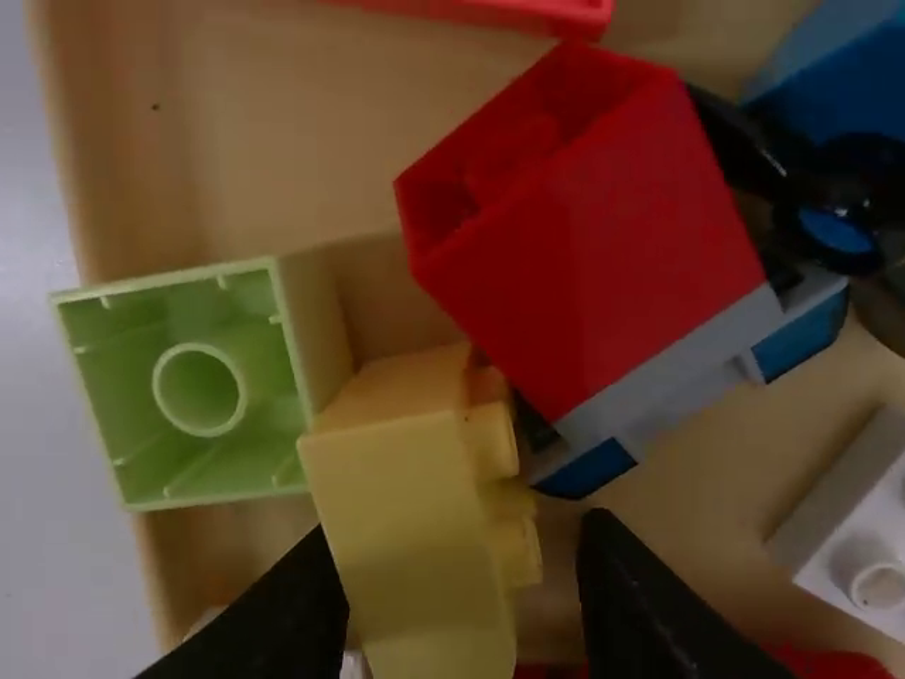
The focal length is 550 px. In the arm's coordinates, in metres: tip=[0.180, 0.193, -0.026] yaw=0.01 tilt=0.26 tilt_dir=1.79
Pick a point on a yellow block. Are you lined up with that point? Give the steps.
Yellow block: pixel (409, 524)
Spot straight below the gripper: (467, 545)
Error right in the picture ≈ -0.006 m
Error up in the picture ≈ 0.018 m
Picture right, in the arm's axes = (cos(yaw), sin(yaw)) = (cos(0.01), sin(0.01)) = (1.000, 0.010)
Picture up, in the arm's axes = (-sin(yaw), cos(yaw)) = (-0.010, 1.000)
Move = error right * picture right + error up * picture up = -0.006 * (1.000, 0.010) + 0.018 * (-0.010, 1.000) = (-0.006, 0.018) m
Target = tip + move = (0.180, 0.193) + (-0.006, 0.018) = (0.174, 0.211) m
Distance to move = sqrt((-0.006)^2 + 0.018^2) = 0.019 m
Lined up (within 0.02 m)? 0.019 < 0.02, so yes
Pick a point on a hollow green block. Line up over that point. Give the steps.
Hollow green block: pixel (200, 391)
Spot straight below the gripper: (467, 545)
Error right in the picture ≈ -0.040 m
Error up in the picture ≈ 0.029 m
Picture right, in the arm's axes = (cos(yaw), sin(yaw)) = (cos(0.01), sin(0.01)) = (1.000, 0.010)
Picture up, in the arm's axes = (-sin(yaw), cos(yaw)) = (-0.010, 1.000)
Move = error right * picture right + error up * picture up = -0.040 * (1.000, 0.010) + 0.029 * (-0.010, 1.000) = (-0.040, 0.029) m
Target = tip + move = (0.180, 0.193) + (-0.040, 0.029) = (0.140, 0.222) m
Distance to move = sqrt((-0.040)^2 + 0.029^2) = 0.049 m
Lined up already (within 0.02 m)? 0.049 >= 0.02, so no
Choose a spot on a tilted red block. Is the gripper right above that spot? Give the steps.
Tilted red block: pixel (608, 239)
Spot straight below the gripper: (467, 545)
Error right in the picture ≈ 0.017 m
Error up in the picture ≈ 0.052 m
Picture right, in the arm's axes = (cos(yaw), sin(yaw)) = (cos(0.01), sin(0.01)) = (1.000, 0.010)
Picture up, in the arm's axes = (-sin(yaw), cos(yaw)) = (-0.010, 1.000)
Move = error right * picture right + error up * picture up = 0.017 * (1.000, 0.010) + 0.052 * (-0.010, 1.000) = (0.016, 0.052) m
Target = tip + move = (0.180, 0.193) + (0.016, 0.052) = (0.196, 0.245) m
Distance to move = sqrt(0.016^2 + 0.052^2) = 0.054 m
Lined up (within 0.02 m)? 0.054 >= 0.02, so no
